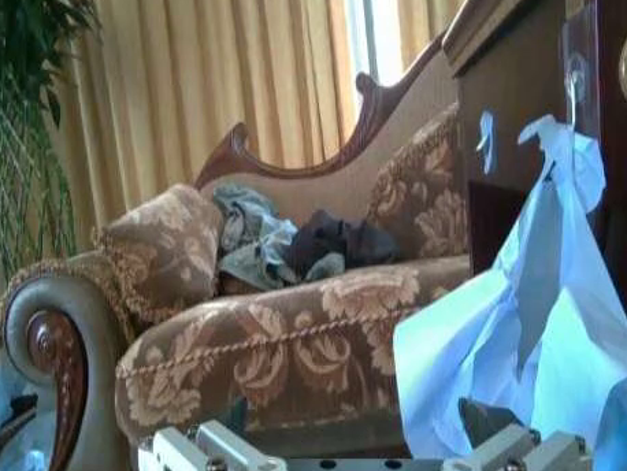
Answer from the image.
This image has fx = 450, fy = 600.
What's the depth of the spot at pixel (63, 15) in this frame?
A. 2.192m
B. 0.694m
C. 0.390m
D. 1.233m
A
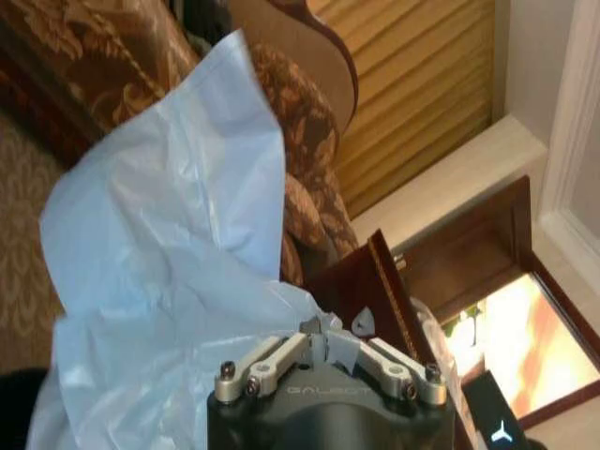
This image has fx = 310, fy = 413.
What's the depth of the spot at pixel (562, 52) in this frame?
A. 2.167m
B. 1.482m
A
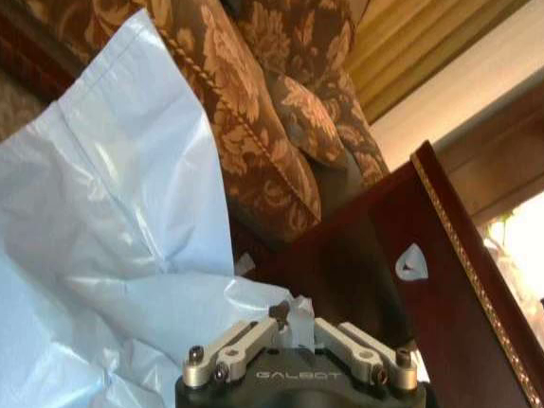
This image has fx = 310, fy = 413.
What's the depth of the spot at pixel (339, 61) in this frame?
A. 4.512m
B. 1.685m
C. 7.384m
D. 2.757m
B
